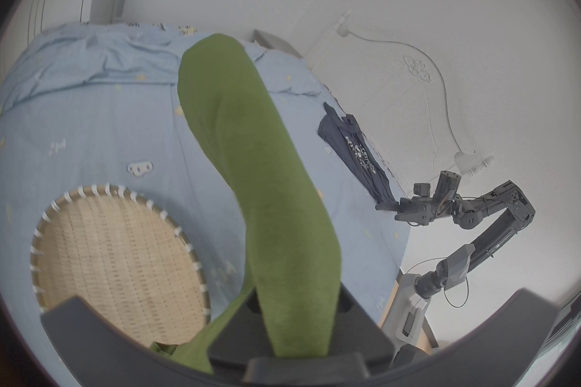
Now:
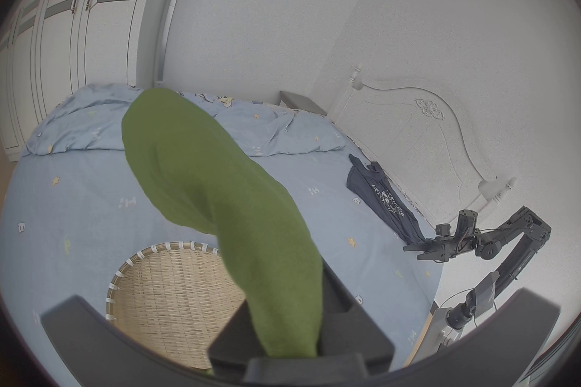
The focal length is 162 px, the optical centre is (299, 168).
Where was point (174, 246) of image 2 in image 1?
[88, 192]
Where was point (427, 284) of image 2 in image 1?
[394, 246]
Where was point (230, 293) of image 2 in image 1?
[161, 254]
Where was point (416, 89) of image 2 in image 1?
[406, 46]
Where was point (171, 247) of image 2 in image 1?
[84, 193]
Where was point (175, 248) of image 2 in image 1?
[90, 194]
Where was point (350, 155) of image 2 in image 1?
[324, 104]
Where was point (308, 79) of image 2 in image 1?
[288, 21]
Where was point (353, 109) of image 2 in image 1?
[334, 57]
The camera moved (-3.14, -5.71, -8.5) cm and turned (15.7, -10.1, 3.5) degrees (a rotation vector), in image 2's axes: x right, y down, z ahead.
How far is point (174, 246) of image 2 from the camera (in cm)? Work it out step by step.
Match in image 1: (88, 192)
Lens distortion: too large to triangulate
Depth ≈ 24.0 cm
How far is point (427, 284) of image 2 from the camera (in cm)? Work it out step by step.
Match in image 1: (394, 246)
Lens distortion: too large to triangulate
Depth ≈ 47.4 cm
